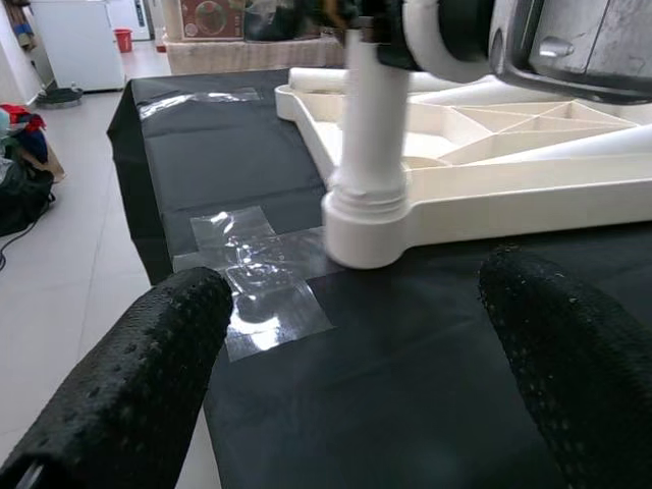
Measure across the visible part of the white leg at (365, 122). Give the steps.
Real size ≈ 12.8 cm
Edges: (364, 267), (366, 43)
Size in pixels = √((366 - 364)² + (267 - 43)²) = 224 px
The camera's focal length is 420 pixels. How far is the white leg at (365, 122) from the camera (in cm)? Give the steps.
Distance from the camera = focal length · real size / size in pixels = 420 · 12.8 / 224 = 24.0 cm
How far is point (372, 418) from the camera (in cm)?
17.5
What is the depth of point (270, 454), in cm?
16.1
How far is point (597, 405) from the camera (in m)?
0.06
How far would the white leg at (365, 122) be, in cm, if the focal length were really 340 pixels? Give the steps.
Distance from the camera = focal length · real size / size in pixels = 340 · 12.8 / 224 = 19.4 cm
